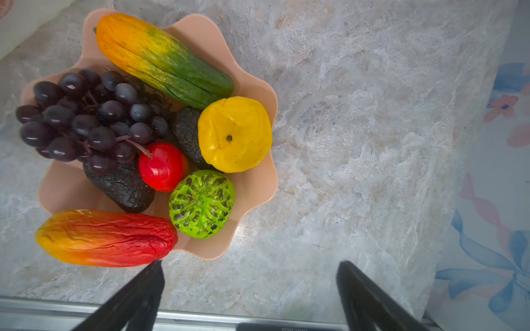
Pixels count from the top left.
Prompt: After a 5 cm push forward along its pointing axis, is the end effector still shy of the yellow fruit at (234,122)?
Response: yes

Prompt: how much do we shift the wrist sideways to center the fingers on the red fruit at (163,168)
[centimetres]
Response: 9.3 cm left

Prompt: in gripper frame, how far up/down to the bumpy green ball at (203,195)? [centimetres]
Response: 2.2 cm down

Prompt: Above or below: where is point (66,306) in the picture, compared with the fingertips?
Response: below

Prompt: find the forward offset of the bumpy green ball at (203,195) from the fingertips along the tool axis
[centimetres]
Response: 9.3 cm

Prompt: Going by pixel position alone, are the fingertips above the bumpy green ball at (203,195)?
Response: no

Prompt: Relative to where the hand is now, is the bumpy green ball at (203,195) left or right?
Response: left

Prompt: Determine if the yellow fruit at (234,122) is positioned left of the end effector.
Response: yes

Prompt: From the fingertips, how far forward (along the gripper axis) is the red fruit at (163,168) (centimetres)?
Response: 10.3 cm

